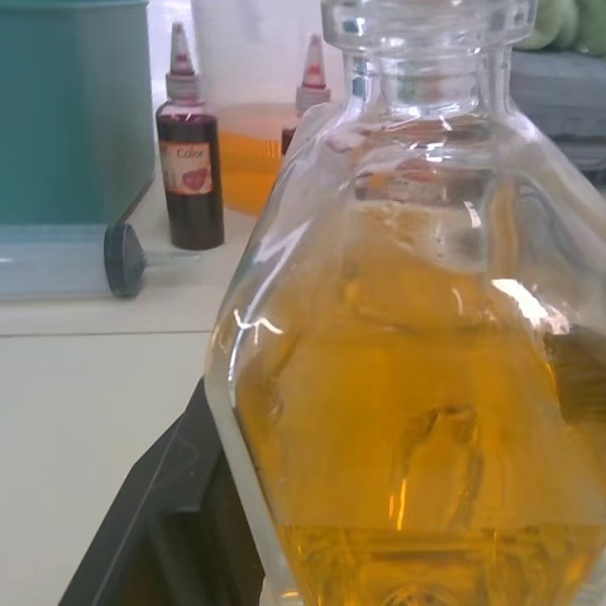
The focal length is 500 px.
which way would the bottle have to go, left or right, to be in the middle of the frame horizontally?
Right.
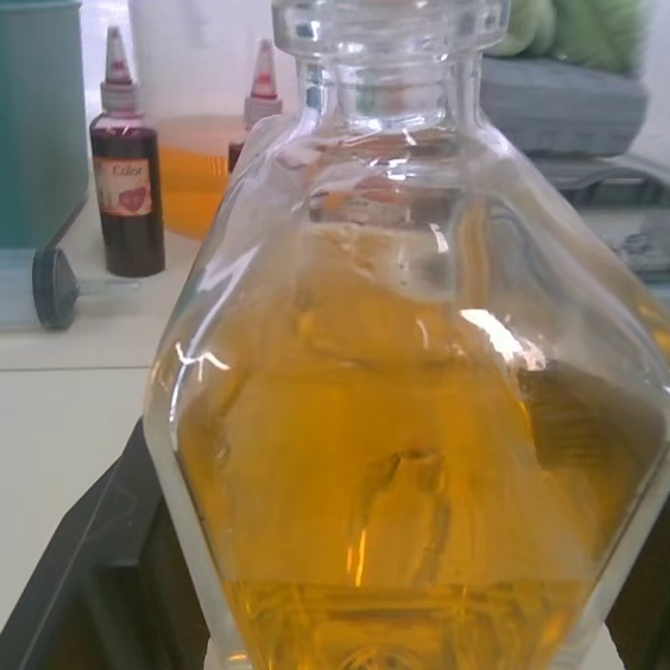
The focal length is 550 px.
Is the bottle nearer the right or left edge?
Left.
